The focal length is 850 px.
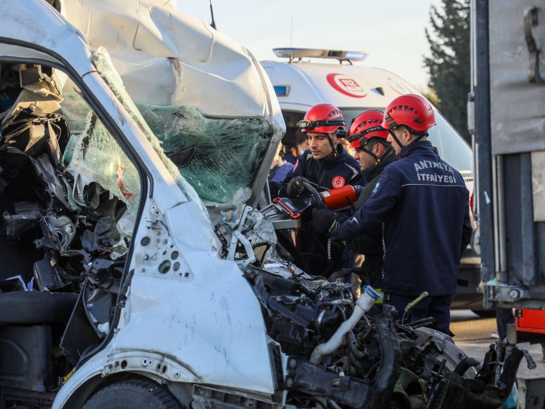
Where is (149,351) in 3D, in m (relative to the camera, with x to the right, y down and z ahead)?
(-0.51, 0.61, 3.55)

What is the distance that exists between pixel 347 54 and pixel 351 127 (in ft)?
16.2

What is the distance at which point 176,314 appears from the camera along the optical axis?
11.6ft

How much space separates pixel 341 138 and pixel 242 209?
2.57 metres

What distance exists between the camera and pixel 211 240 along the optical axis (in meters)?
3.64

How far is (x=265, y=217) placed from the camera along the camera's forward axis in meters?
4.69

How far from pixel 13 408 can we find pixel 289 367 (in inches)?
70.7

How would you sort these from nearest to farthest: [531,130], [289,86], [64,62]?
1. [531,130]
2. [64,62]
3. [289,86]

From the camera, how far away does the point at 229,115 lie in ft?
15.2

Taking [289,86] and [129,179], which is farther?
[289,86]

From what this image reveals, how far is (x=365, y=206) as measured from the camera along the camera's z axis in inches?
205

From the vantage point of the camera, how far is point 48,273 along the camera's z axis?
455 cm

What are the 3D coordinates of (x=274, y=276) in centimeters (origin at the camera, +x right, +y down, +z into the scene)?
(1, 32, 385)

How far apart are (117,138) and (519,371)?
503cm

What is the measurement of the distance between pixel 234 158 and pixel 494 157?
1.76 m

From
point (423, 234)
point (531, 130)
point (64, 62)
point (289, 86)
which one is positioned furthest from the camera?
point (289, 86)

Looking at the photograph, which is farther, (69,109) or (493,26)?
(69,109)

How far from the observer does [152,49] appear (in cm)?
460

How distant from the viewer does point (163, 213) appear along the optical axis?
145 inches

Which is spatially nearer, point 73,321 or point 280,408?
point 280,408

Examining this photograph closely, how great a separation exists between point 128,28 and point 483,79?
2.01 meters

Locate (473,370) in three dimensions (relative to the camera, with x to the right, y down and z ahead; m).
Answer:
(1.03, 0.86, 4.41)

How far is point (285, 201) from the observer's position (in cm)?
530
